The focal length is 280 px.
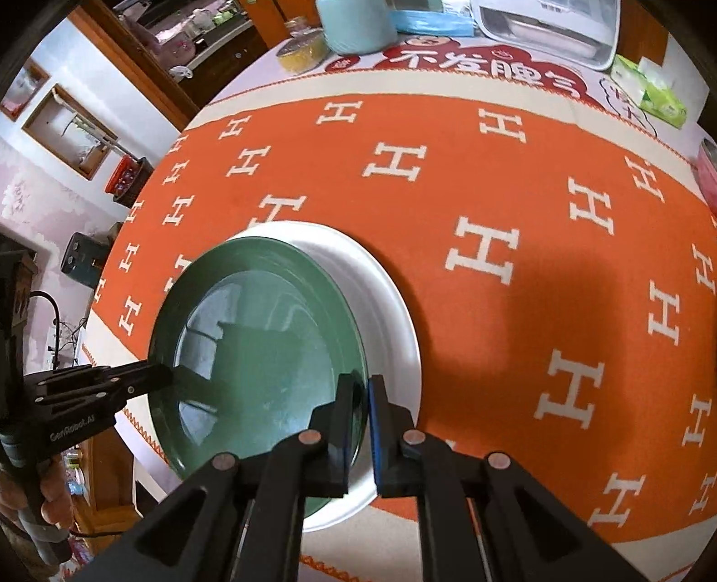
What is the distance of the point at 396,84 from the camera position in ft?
0.89

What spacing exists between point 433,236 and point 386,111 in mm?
167

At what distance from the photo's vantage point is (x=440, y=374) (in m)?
0.16

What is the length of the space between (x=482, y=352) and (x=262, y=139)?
1.075 ft

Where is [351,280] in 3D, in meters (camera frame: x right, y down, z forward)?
(-0.005, -0.007, 0.174)

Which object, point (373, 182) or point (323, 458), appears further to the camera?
point (373, 182)

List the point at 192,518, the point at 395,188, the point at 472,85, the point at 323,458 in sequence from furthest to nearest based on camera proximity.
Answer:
the point at 472,85
the point at 395,188
the point at 323,458
the point at 192,518

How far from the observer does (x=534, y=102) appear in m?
0.21

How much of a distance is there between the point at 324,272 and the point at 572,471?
200 millimetres

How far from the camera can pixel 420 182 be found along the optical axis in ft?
0.68

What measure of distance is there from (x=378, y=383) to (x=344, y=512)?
3.78 inches

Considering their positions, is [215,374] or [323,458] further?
[215,374]

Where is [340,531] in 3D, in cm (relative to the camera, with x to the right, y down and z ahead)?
(-1.2, 16.1, 13.4)

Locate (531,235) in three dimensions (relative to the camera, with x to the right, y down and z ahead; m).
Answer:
(0.124, -0.042, 0.170)

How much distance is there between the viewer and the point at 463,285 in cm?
17.1

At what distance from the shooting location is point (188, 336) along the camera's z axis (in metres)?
0.18

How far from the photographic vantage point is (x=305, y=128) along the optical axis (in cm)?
27.5

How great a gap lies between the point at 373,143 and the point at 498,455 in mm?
258

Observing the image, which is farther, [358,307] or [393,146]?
[393,146]

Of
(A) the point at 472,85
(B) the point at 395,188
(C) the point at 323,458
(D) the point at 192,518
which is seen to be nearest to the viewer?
(D) the point at 192,518

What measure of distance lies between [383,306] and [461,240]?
0.247ft

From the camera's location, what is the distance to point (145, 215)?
33.1 cm

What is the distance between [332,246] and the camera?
185mm
